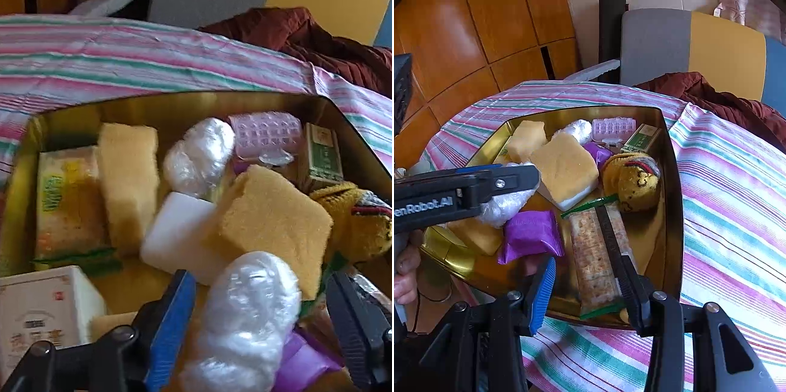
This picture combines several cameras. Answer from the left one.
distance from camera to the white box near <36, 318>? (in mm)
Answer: 117 mm.
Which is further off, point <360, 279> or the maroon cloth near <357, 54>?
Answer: The maroon cloth near <357, 54>.
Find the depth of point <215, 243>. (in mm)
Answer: 150 mm.
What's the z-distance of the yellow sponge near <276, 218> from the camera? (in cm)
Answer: 15.2 cm.
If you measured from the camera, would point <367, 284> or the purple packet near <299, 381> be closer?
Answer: The purple packet near <299, 381>.
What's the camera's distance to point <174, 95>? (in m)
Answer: 0.236 m.
